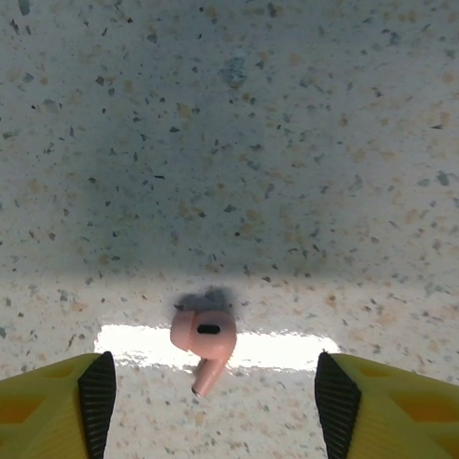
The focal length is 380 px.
Q1. Along the gripper's axis, how far is the salmon-pink earbud seen at (206, 334) ahead of the jaws, in metres? Just the number.
A1. 0.022

Q2. Where is the salmon-pink earbud seen at (206, 334) left-right relative to the gripper fingers, and how far, in metres? Just the number. Positive means right.
A2. -0.002

